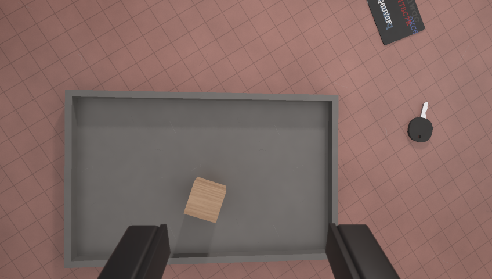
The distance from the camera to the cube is 10.5 inches.
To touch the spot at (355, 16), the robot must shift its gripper 4.9 inches right, 3.5 inches up and 10.1 inches forward.
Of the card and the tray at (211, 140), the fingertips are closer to the tray.
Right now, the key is 11.6 inches from the gripper tips.
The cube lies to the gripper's left.
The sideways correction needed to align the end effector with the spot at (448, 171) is 9.3 inches right.
